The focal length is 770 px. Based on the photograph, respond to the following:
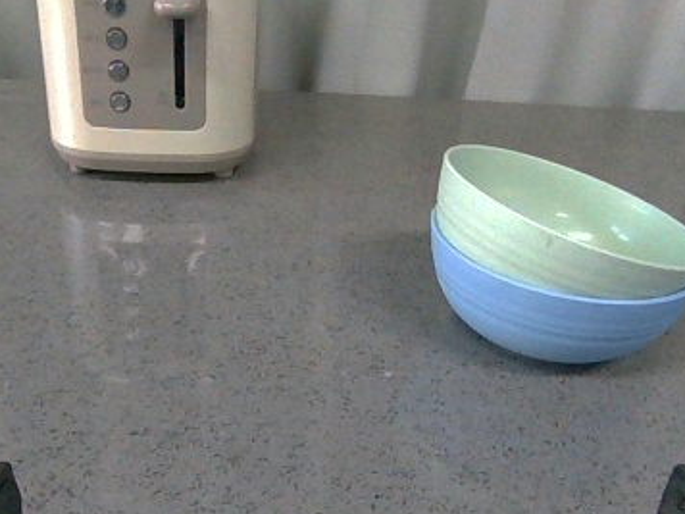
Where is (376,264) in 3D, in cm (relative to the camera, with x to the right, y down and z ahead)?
(2.0, 0.5, 47.8)

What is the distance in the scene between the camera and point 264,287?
1.448ft

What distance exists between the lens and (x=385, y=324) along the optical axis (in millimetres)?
418

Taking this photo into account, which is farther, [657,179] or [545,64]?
[545,64]

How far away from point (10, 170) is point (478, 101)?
0.474 metres

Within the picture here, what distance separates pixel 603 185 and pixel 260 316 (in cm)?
20.5

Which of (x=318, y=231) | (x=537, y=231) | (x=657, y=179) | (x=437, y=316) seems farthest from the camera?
(x=657, y=179)

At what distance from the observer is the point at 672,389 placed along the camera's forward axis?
390mm

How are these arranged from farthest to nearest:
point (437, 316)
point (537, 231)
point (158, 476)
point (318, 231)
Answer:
point (318, 231)
point (437, 316)
point (537, 231)
point (158, 476)

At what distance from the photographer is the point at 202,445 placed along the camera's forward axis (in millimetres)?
316

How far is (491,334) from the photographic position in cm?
38.3

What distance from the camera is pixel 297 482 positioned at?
0.996 feet

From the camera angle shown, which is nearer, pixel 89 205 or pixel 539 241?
pixel 539 241

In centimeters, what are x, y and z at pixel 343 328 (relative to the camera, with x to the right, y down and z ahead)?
(0.0, 3.8, 41.0)

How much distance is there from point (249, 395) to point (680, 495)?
26.8 cm

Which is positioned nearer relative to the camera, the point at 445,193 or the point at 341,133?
the point at 445,193

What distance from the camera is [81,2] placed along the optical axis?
49.3 cm

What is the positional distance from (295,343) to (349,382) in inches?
1.58

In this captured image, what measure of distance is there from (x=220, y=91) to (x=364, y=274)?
171 mm

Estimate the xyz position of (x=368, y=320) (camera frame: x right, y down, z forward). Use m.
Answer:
(0.014, 0.035, 0.418)

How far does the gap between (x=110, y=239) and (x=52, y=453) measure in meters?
0.201

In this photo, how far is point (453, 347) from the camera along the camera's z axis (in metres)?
0.402

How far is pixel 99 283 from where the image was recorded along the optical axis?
429mm
